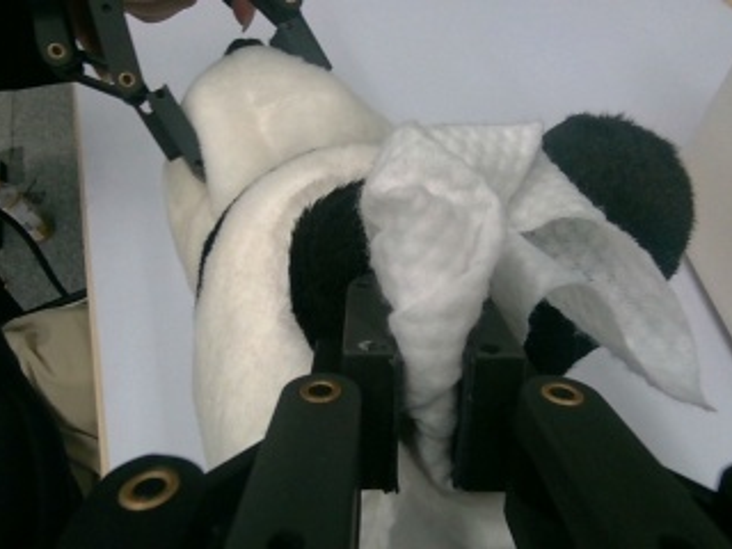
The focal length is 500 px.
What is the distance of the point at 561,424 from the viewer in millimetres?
63

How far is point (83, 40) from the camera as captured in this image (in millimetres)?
175

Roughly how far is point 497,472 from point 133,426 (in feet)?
0.769

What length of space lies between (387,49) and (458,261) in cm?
36.3

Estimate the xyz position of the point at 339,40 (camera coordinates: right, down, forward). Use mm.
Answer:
(-22, -193, 407)

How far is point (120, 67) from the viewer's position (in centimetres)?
16.8

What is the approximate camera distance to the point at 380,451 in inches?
3.14

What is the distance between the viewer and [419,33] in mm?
402

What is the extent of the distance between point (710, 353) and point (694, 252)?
54 mm

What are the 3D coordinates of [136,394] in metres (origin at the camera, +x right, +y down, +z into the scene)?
(-0.125, 0.065, 0.268)

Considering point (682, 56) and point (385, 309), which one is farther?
point (682, 56)

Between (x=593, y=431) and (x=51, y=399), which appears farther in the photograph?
(x=51, y=399)

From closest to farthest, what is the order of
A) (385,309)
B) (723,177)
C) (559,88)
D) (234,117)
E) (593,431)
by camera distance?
(593,431)
(385,309)
(234,117)
(723,177)
(559,88)

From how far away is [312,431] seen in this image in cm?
6.2

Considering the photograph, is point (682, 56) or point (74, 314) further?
point (74, 314)

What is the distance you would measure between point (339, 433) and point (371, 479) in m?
0.024

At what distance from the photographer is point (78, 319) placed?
393 millimetres

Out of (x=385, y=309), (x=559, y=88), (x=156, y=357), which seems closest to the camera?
(x=385, y=309)

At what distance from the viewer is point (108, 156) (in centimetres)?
35.9

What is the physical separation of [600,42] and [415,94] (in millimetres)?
150

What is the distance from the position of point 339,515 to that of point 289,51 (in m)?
0.183

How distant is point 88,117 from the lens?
38.3 centimetres

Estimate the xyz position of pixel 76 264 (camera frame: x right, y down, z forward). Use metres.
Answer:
(-0.676, -0.024, 1.148)
